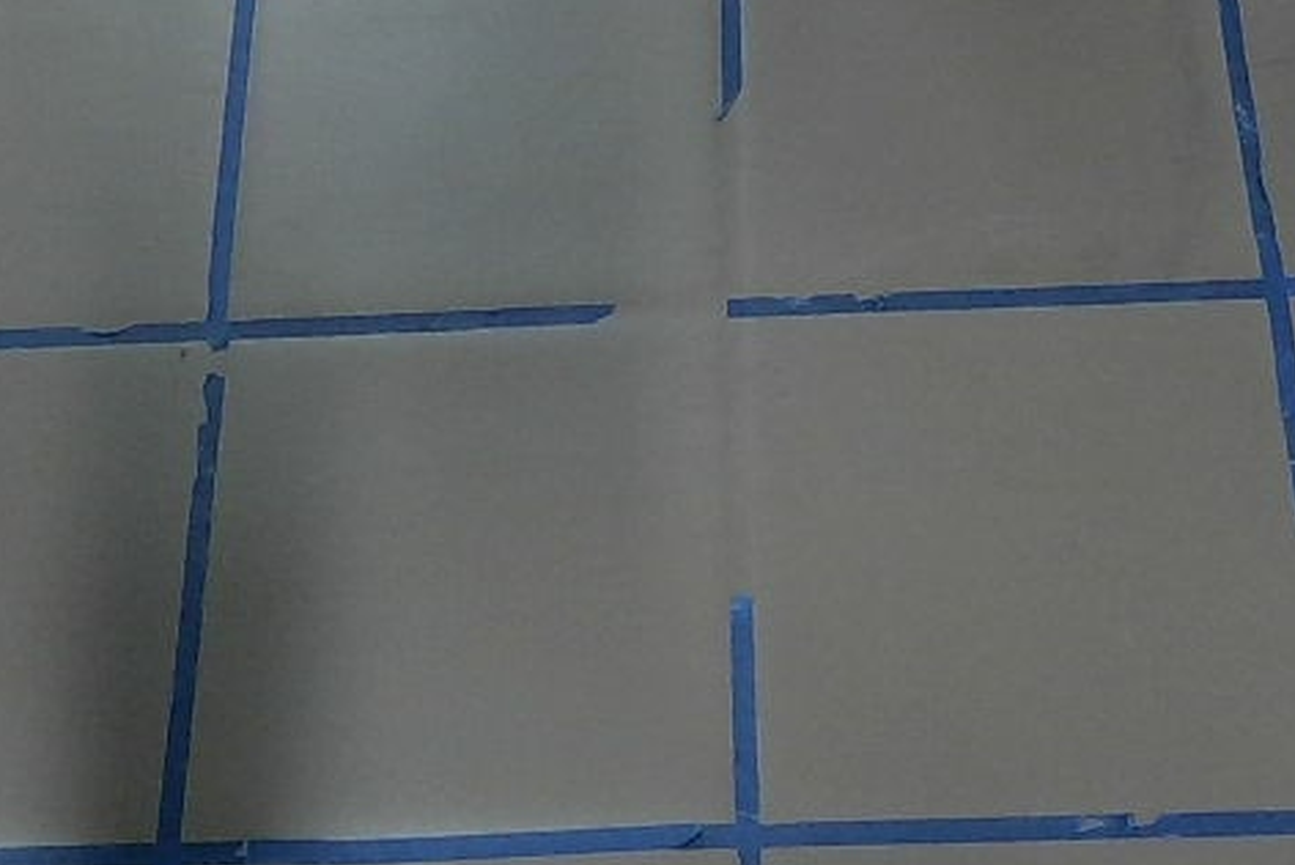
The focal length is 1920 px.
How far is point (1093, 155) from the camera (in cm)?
90.5
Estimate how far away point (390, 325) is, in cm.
89.0
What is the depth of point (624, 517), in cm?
84.4
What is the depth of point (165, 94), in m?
0.95
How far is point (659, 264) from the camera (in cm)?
89.5
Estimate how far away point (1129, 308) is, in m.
0.87
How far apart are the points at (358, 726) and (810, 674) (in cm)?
19.3
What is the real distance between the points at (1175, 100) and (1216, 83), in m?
0.02
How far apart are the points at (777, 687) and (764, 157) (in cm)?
25.6
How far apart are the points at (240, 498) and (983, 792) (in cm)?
35.1
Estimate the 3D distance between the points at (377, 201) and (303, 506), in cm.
15.3
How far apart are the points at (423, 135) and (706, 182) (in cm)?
14.1
